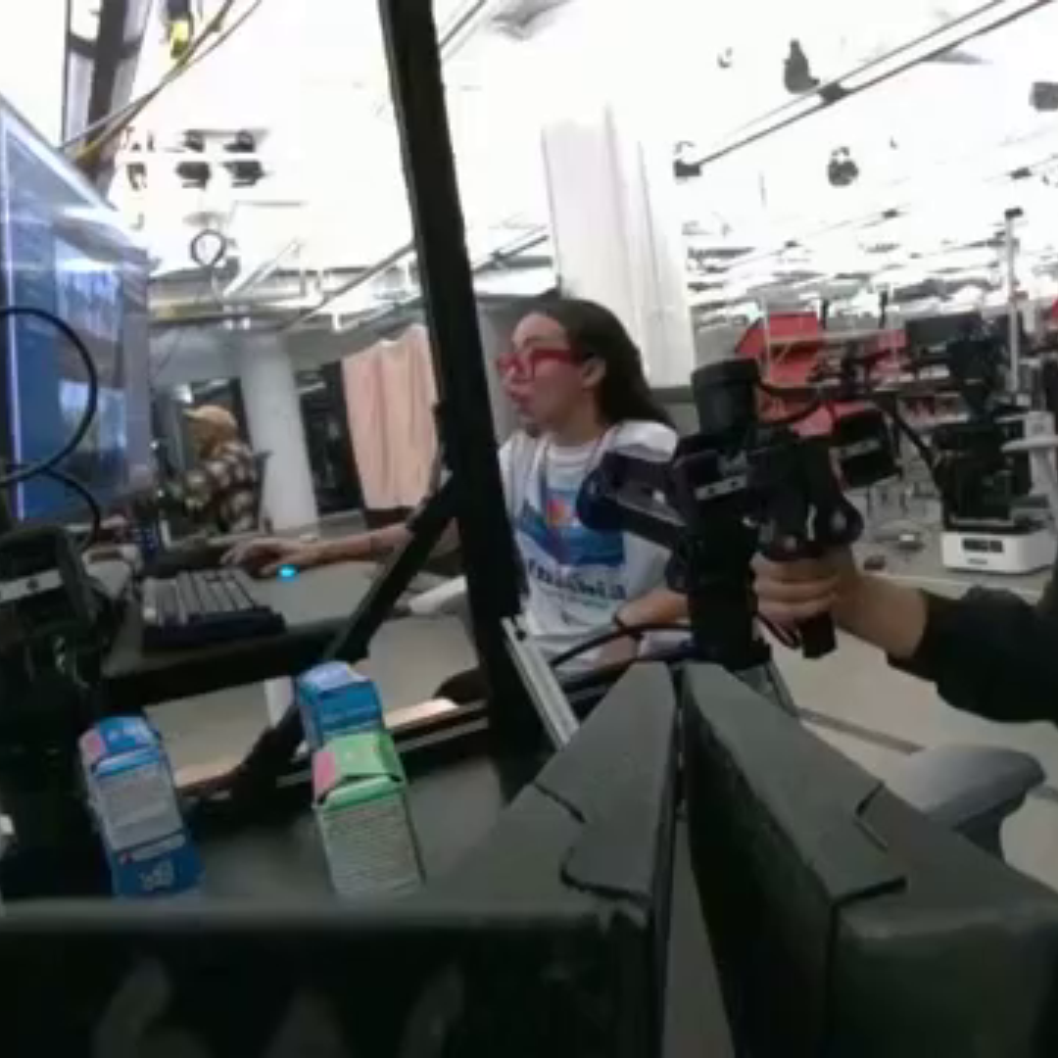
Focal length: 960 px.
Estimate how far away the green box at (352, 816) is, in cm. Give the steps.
Physical size ≈ 3.9 cm
Edges: (317, 823), (407, 806)
Apparent size = √((407 − 317)² + (823 − 806)²) = 92 px
Depth = focal length × physical size / apparent size = 960 × 3.9 / 92 = 40.7 cm
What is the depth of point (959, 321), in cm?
423.0
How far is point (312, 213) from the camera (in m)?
4.39
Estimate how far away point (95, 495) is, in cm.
109.9
